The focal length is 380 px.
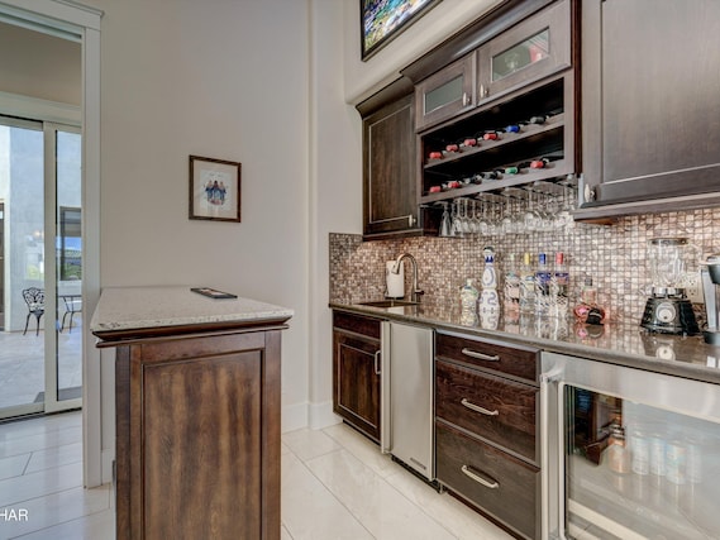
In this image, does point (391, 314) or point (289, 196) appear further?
point (289, 196)

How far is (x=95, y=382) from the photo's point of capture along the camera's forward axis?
2037mm

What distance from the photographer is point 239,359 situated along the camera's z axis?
3.81 ft

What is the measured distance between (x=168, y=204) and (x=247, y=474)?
1730 millimetres

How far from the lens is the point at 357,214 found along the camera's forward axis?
9.75 feet

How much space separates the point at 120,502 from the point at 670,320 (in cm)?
194

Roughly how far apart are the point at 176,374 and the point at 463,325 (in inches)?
48.0

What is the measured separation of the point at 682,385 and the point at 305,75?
281cm

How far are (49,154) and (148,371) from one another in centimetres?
289

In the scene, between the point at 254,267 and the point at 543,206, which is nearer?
the point at 543,206

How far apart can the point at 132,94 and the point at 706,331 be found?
2925mm

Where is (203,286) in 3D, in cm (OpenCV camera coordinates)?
(-102, 11, 240)

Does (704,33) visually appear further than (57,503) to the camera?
No

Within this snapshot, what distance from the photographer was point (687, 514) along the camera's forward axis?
120cm

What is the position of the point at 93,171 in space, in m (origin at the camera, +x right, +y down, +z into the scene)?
(-1.48, -0.55, 2.03)

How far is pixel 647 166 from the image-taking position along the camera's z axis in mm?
1443

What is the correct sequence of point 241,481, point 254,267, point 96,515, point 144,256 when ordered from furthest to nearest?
point 254,267 → point 144,256 → point 96,515 → point 241,481

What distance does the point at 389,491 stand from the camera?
1.98 metres

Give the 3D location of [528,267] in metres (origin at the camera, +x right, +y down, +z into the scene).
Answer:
(0.92, -0.01, 2.13)

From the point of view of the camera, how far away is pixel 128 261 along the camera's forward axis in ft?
7.03

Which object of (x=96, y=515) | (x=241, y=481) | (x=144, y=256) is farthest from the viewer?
(x=144, y=256)

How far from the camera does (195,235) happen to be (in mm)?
2377

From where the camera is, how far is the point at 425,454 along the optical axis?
1973 millimetres
